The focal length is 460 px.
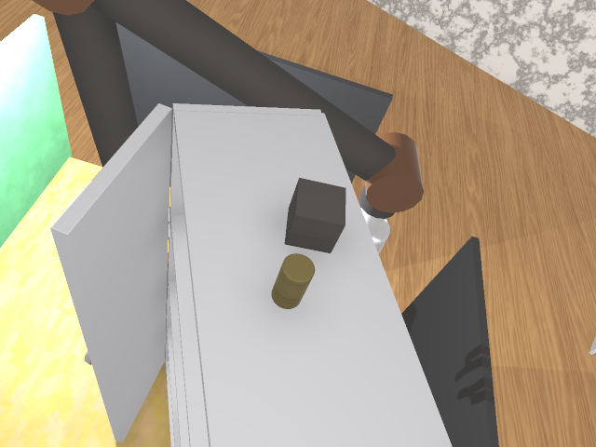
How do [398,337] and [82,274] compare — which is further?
[82,274]

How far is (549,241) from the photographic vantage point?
8.147ft

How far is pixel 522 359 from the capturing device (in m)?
1.979

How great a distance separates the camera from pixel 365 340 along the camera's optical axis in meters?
0.339

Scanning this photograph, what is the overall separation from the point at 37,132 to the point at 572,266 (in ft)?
8.160

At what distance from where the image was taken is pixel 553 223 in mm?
2586

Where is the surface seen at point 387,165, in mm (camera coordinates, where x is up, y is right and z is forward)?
(80, 123, 628)

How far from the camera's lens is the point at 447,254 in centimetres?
224.7

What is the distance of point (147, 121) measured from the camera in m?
0.422

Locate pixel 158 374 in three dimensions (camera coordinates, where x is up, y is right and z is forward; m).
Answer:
(-0.308, -0.283, 0.932)

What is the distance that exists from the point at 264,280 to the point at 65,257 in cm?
15.9

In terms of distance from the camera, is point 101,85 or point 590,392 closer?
point 101,85

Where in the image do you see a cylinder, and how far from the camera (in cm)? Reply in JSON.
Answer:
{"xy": [292, 280], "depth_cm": 30.7}

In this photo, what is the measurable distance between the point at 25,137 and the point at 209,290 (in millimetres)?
867

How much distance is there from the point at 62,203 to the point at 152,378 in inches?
20.22

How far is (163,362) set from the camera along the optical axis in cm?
94.1

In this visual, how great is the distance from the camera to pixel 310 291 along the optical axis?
0.353 m

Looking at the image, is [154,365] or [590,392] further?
[590,392]

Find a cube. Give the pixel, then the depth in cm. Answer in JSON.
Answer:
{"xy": [316, 216], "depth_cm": 34.8}
